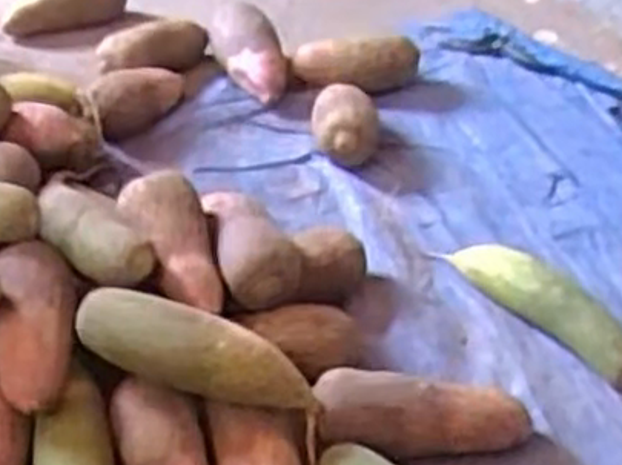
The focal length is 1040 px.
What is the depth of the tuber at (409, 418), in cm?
84.7
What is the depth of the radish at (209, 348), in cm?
82.7
